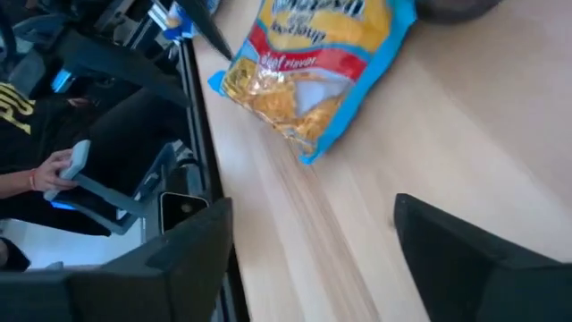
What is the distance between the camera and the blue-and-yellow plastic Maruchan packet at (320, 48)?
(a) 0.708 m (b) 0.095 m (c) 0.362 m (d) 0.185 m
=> (d) 0.185 m
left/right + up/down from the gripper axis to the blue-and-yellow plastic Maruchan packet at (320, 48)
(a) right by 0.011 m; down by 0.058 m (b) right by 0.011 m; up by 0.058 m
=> (b) right by 0.011 m; up by 0.058 m
